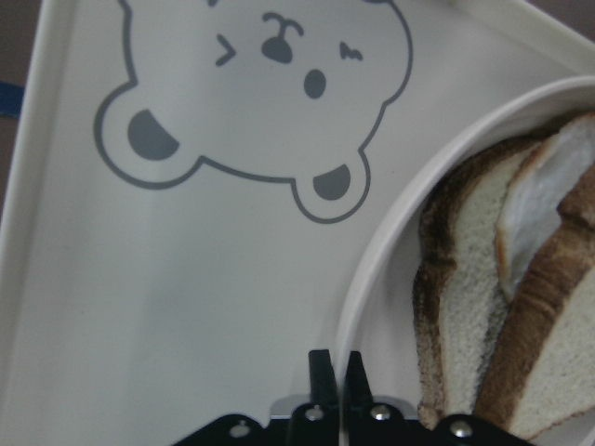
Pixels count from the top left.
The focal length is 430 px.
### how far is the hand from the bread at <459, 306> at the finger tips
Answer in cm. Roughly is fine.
6 centimeters, roughly.

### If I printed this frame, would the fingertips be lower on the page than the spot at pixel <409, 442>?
No.

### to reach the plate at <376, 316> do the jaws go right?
Yes

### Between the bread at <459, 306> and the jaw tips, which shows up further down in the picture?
In the picture, the jaw tips appear further down.

